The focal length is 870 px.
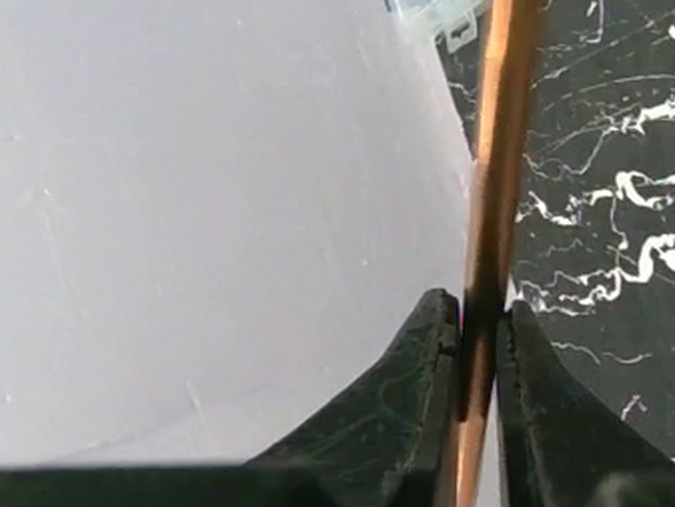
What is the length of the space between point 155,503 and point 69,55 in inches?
23.60

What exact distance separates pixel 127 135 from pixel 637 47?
0.34 metres

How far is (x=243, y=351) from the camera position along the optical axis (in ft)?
2.00

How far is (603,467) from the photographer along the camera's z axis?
7.6 centimetres

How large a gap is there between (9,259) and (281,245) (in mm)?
168

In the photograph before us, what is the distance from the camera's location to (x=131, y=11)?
0.61 m

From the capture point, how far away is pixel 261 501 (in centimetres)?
3.5

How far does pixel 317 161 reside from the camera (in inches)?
24.82

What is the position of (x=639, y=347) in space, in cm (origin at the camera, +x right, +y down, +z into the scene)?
(18.1, 5.7, 50.2)

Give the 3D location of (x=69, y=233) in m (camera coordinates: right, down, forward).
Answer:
(-0.166, -0.014, 0.588)

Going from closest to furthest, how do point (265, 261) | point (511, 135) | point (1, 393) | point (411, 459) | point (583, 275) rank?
1. point (411, 459)
2. point (511, 135)
3. point (583, 275)
4. point (1, 393)
5. point (265, 261)

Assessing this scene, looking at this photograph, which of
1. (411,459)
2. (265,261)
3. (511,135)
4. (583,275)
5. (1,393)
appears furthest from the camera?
(265,261)

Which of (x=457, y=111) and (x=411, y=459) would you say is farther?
(x=457, y=111)

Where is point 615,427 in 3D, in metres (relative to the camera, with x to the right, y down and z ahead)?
(0.028, 0.018, 0.086)

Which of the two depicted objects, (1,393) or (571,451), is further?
(1,393)

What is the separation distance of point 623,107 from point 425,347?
36.9 cm

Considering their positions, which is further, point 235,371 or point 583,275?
point 235,371

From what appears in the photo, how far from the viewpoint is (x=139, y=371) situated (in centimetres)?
59.2

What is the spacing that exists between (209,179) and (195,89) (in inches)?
2.47

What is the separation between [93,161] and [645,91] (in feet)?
1.17

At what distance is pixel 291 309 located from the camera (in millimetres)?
619

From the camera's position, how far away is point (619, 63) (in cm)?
43.5

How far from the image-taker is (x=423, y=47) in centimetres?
65.2
